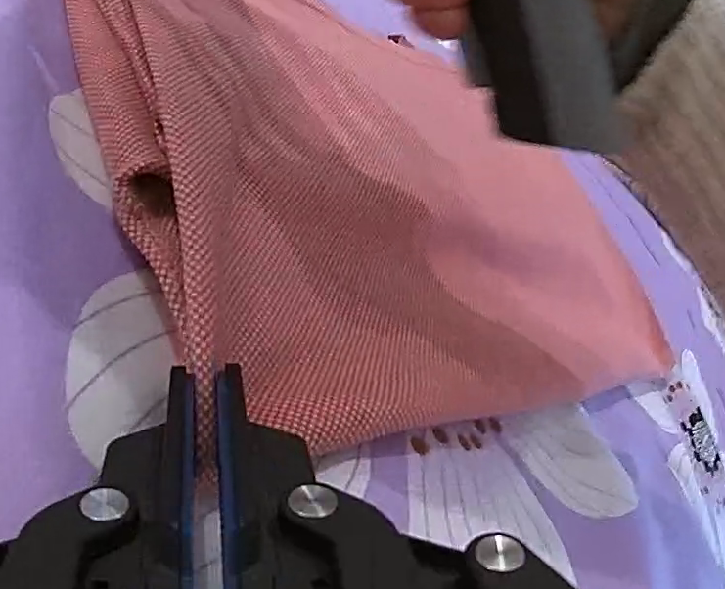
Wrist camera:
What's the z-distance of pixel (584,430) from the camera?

Approx. 24.3 cm.

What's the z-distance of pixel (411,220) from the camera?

Approx. 21.9 cm.

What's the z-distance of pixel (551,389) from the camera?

Approx. 22.6 cm.

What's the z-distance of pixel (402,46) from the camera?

Approx. 38.1 cm.

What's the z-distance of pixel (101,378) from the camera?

Approx. 11.0 cm.

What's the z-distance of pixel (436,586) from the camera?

Approx. 7.5 cm.

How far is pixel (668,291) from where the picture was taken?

Approx. 51.7 cm.

